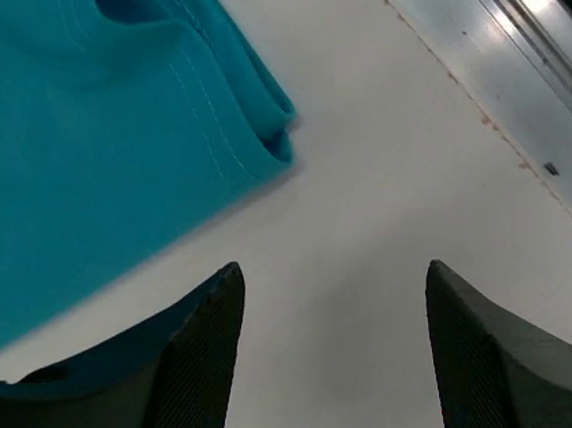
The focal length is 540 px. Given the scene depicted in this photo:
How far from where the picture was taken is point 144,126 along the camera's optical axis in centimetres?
18.6

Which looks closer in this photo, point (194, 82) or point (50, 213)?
point (194, 82)

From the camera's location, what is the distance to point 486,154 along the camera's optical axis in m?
0.161

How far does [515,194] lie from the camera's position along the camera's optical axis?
16.3 centimetres

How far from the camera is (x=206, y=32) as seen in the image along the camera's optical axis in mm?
170

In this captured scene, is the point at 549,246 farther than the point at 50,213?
No

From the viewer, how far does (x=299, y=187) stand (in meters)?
0.183

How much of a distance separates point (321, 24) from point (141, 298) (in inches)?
5.03

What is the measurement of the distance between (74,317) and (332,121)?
14.2 cm

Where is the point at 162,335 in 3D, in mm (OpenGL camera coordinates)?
(-22, -21, -98)

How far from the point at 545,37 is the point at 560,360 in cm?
10.5

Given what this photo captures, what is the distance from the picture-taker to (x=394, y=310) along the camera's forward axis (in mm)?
189

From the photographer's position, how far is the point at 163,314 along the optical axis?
0.360 feet

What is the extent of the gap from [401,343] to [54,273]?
0.457ft

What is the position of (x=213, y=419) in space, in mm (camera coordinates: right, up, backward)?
(-16, -45, -119)

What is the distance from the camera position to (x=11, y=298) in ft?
0.761

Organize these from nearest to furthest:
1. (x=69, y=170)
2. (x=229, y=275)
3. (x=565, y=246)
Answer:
(x=229, y=275), (x=565, y=246), (x=69, y=170)

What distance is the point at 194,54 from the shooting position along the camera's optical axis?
17.2 cm

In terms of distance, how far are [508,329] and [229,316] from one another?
0.067 m

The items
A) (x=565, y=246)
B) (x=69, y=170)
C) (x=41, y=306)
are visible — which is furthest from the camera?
(x=41, y=306)

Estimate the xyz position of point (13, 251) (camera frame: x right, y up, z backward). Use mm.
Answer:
(-108, -15, -221)

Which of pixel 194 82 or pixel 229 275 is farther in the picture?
pixel 194 82

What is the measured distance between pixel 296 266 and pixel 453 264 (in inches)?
2.19
